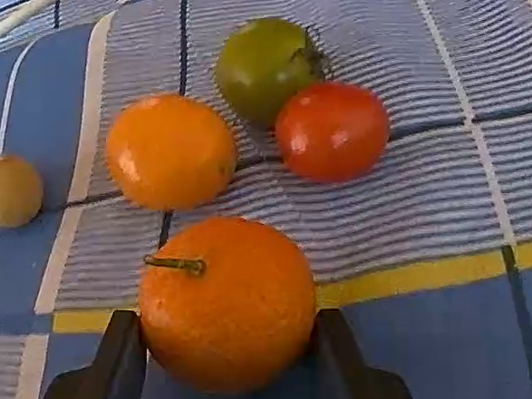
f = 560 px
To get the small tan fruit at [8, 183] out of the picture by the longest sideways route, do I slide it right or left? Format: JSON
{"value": "right"}
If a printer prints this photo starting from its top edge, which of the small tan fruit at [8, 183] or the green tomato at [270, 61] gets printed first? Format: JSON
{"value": "the green tomato"}
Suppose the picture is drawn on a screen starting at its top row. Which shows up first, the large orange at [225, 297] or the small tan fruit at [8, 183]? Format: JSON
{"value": "the small tan fruit"}
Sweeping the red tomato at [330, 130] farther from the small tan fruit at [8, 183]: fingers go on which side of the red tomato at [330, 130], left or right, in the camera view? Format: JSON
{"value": "left"}
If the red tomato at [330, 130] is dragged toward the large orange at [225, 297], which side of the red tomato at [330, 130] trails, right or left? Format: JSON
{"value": "right"}
